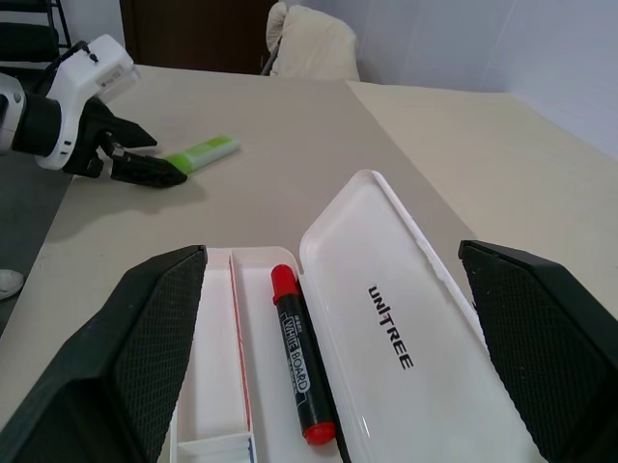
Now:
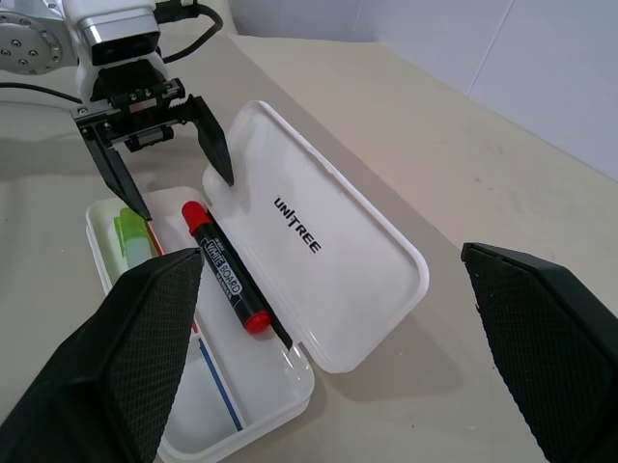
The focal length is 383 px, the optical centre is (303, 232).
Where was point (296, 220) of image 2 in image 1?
[390, 320]
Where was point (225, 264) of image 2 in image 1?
[298, 351]
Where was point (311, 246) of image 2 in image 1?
[401, 359]
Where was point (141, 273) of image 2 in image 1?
on the gripper
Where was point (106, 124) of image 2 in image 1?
moved
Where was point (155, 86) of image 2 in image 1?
moved
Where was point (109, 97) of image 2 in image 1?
moved
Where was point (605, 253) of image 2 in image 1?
out of view
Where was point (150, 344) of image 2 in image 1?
on the gripper
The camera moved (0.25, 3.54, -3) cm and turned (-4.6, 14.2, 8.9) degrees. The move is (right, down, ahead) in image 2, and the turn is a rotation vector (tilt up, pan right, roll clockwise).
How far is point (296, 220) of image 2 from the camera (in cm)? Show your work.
Match in image 1: (390, 320)
Lens distortion: small
With the camera's turn undone = (390, 320) rotated by (4.6, -14.2, -8.9) degrees = (303, 279)
Disparity in y = 279 − 220 = 59 px
Pixels from centre = 279 − 232 = 47 px
Depth = (focal length × move down − pixels from centre × move ahead) / disparity = (383 × 3.54 − 47 × (-3)) / 59 = (1355.82 − (-141)) / 59 = 1496.82 / 59 = 25.4 cm
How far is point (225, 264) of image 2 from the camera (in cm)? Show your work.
Match in image 1: (298, 351)
Lens distortion: small
With the camera's turn undone = (298, 351) rotated by (4.6, -14.2, -8.9) degrees = (219, 328)
Disparity in y = 328 − 264 = 64 px
Pixels from centre = 328 − 232 = 96 px
Depth = (focal length × move down − pixels from centre × move ahead) / disparity = (383 × 3.54 − 96 × (-3)) / 64 = (1355.82 − (-288)) / 64 = 1643.82 / 64 = 25.7 cm
